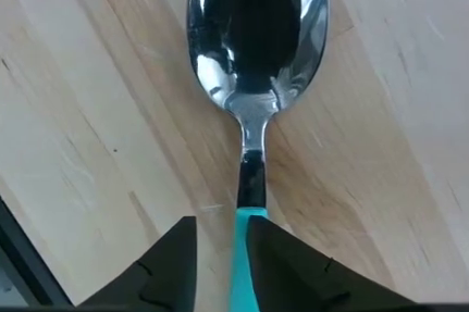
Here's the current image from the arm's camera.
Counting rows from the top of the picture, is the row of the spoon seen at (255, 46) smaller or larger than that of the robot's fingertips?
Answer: smaller
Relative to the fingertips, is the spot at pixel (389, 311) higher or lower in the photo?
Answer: lower
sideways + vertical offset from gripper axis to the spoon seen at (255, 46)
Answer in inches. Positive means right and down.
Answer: [0.2, -2.2]
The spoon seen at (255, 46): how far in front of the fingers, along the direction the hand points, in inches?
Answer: 0.4
